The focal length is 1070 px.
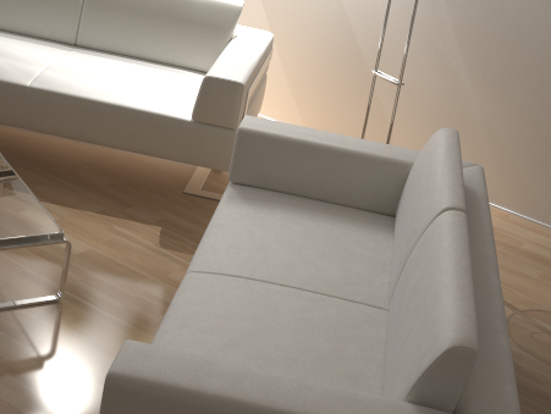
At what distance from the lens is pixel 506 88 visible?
4.93 m

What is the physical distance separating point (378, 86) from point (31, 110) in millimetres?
1732

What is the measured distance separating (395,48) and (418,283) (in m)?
2.53

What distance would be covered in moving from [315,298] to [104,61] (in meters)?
2.06

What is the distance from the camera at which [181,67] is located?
4953 millimetres

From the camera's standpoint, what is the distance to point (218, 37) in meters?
4.89

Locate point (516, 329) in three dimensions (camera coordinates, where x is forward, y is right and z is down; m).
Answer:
(4.09, 0.88, 0.43)

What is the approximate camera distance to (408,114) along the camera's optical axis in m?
5.24

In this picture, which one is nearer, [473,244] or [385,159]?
[473,244]

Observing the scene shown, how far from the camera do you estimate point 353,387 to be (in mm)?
2819

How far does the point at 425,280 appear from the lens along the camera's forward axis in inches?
110

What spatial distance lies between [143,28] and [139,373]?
279 centimetres

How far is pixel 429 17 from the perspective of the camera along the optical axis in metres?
5.04

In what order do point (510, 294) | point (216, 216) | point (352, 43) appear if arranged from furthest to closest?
point (352, 43), point (510, 294), point (216, 216)

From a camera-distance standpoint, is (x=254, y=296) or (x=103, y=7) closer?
(x=254, y=296)

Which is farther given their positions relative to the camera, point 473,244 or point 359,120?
point 359,120

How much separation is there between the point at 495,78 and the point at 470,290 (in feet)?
8.23

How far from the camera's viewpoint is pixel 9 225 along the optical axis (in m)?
3.61

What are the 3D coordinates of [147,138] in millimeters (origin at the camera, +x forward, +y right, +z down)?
(4445, -524, -278)

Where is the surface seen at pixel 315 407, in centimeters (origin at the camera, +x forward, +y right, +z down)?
(239, 9, 40)

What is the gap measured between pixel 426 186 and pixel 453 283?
753 mm

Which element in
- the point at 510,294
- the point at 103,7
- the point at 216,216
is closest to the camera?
the point at 216,216

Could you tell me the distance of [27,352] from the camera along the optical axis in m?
3.45
